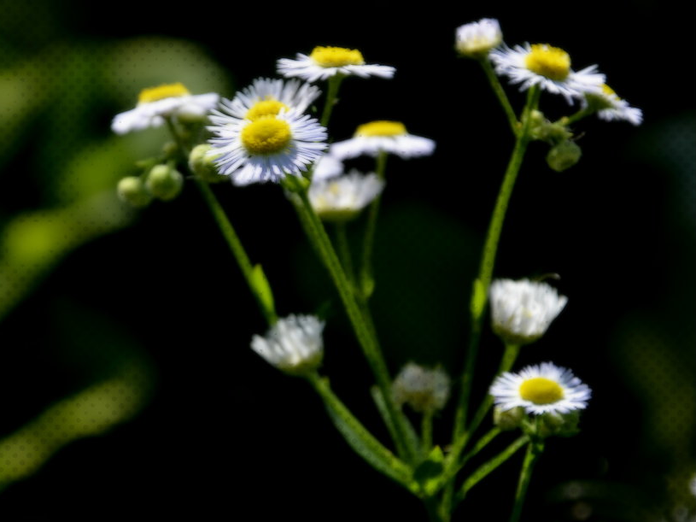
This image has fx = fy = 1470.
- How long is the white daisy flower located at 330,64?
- 0.6 inches
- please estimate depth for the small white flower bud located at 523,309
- 7.9 inches
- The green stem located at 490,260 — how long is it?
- 1.9 inches
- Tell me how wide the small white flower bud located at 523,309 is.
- 0.4 inches
